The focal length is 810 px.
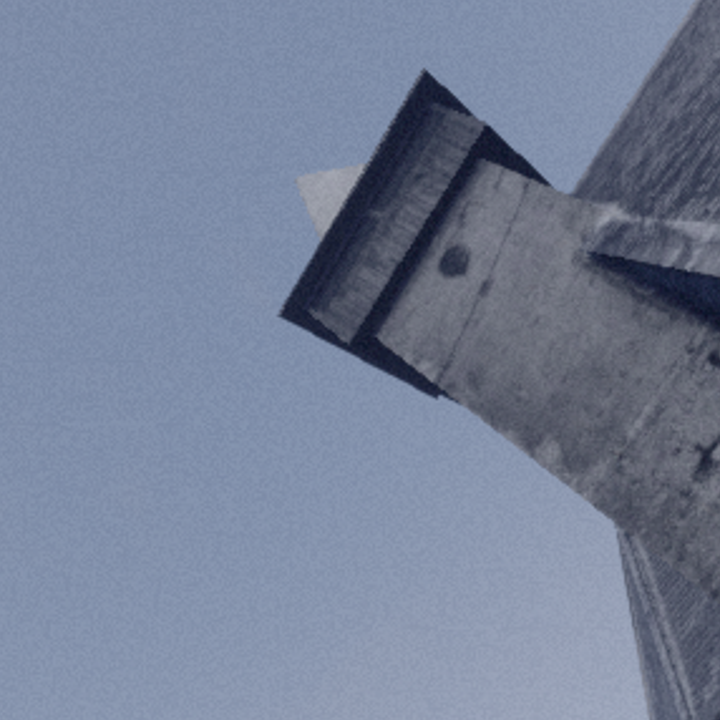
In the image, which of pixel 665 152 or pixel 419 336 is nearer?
pixel 665 152

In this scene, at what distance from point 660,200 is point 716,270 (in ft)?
9.51

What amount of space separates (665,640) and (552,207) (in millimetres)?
7244

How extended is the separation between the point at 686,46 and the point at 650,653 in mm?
9638

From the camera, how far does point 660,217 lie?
9355mm

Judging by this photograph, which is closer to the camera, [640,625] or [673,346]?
[673,346]

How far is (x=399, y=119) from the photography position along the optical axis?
1353 centimetres

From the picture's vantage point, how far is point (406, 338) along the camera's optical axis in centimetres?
1245

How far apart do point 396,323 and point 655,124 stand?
4387 millimetres

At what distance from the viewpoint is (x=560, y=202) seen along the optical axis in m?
11.3

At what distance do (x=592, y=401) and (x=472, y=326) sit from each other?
235 centimetres

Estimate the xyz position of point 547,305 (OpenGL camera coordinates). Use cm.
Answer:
(247, 62, -1088)

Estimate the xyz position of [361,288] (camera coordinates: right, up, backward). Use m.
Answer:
(0.03, 1.03, -13.17)

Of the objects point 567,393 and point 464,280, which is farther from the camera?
point 464,280

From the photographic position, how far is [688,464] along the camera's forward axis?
884 centimetres

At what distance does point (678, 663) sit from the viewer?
12.4 metres

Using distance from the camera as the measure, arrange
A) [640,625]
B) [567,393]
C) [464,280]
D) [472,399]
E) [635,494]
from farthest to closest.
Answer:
[640,625]
[464,280]
[472,399]
[567,393]
[635,494]

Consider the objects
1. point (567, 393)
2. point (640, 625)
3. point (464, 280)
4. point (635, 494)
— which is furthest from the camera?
point (640, 625)

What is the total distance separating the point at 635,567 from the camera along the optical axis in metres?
14.5

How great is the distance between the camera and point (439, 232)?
12739mm

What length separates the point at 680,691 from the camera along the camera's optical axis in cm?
1197

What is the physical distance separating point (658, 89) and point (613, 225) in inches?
131

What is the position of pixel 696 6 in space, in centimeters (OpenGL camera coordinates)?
(491, 500, -1292)
